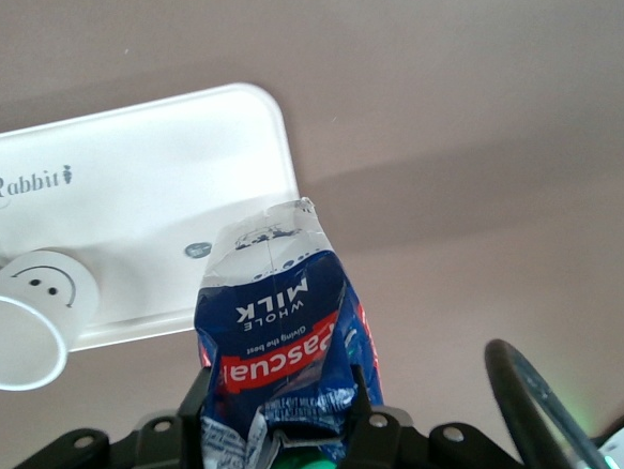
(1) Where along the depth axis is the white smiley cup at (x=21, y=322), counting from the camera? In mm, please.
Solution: roughly 367 mm
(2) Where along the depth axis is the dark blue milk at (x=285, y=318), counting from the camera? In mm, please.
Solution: roughly 143 mm
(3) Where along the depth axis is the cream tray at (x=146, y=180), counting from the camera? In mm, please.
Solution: roughly 361 mm
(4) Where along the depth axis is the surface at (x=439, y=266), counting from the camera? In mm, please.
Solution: roughly 422 mm
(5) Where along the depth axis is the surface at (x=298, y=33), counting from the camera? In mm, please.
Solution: roughly 326 mm
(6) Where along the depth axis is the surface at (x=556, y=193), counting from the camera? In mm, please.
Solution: roughly 396 mm
